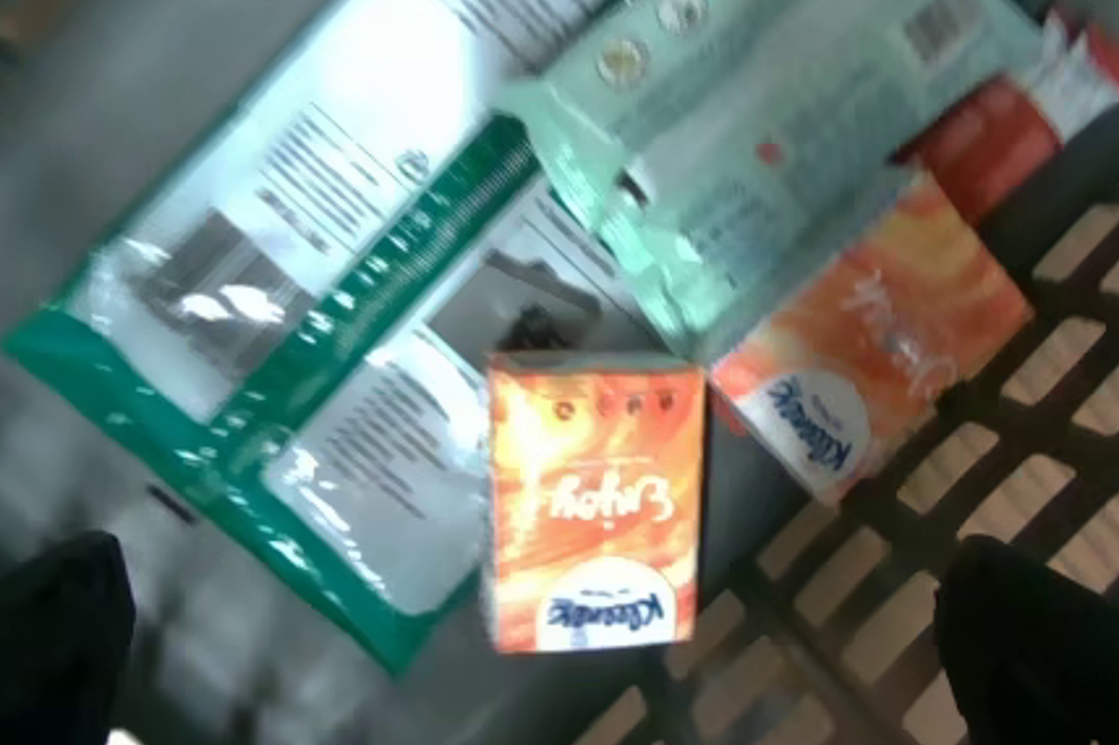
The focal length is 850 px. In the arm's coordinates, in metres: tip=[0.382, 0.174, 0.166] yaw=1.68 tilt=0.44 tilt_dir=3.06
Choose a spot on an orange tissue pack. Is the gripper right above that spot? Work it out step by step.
Orange tissue pack: pixel (600, 414)
Where the gripper would land: (478, 406)
Offset right in the image ≈ 0.029 m
Offset up in the image ≈ -0.001 m
Image right, in the arm's axes = (cos(yaw), sin(yaw)) = (cos(1.68), sin(1.68)) = (-0.109, 0.994)
Image up, in the arm's axes = (-sin(yaw), cos(yaw)) = (-0.994, -0.109)
Move = offset right × image right + offset up × image up = 0.029 × (-0.109, 0.994) + (-0.001) × (-0.994, -0.109) = (-0.002, 0.029) m
Target = tip + move = (0.382, 0.174) + (-0.002, 0.029) = (0.380, 0.203) m
Distance to move = √((-0.002)² + 0.029²) = 0.029 m
Lined up (within 0.02 m)? 0.029 ≥ 0.02, so no
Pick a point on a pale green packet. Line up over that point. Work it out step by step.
Pale green packet: pixel (733, 98)
Where the gripper would land: (478, 406)
Offset right in the image ≈ 0.062 m
Offset up in the image ≈ 0.076 m
Image right, in the arm's axes = (cos(yaw), sin(yaw)) = (cos(1.68), sin(1.68)) = (-0.109, 0.994)
Image up, in the arm's axes = (-sin(yaw), cos(yaw)) = (-0.994, -0.109)
Move = offset right × image right + offset up × image up = 0.062 × (-0.109, 0.994) + 0.076 × (-0.994, -0.109) = (-0.082, 0.053) m
Target = tip + move = (0.382, 0.174) + (-0.082, 0.053) = (0.300, 0.227) m
Distance to move = √((-0.082)² + 0.053²) = 0.098 m
Lined up before the move (within 0.02 m)? 0.098 ≥ 0.02, so no
